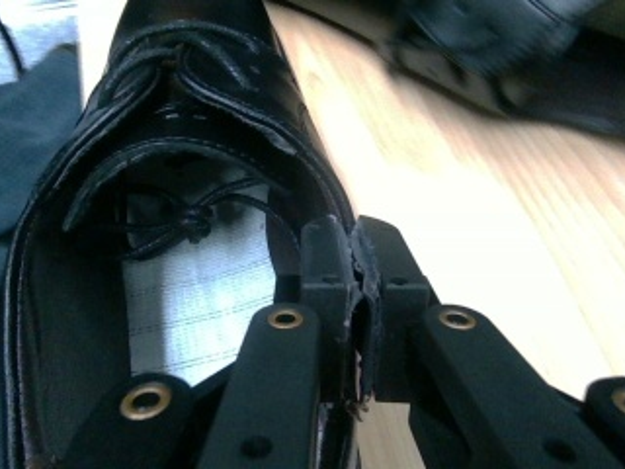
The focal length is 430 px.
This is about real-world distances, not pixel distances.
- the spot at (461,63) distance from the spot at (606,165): 97 millimeters
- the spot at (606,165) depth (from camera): 218 millimeters
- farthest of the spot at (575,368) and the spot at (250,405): the spot at (575,368)
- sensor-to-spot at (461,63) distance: 189 millimeters
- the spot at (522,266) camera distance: 194 millimeters
